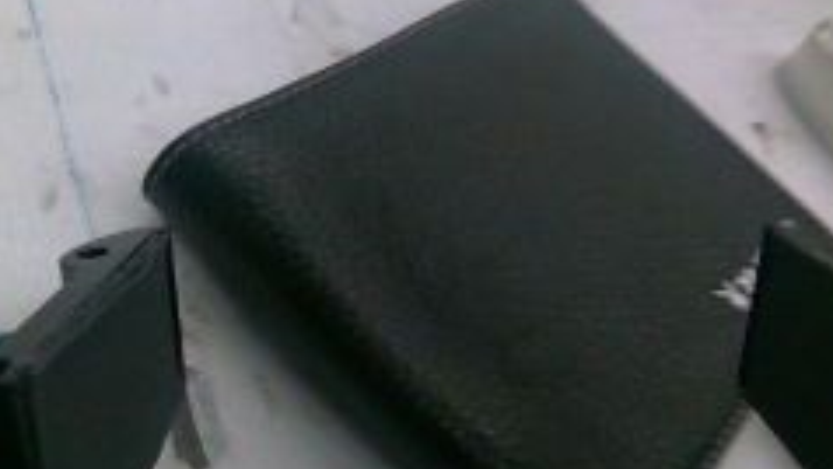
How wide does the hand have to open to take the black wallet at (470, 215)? Approx. 9.6 centimeters.
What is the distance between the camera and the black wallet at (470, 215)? Approx. 13.6 centimeters.
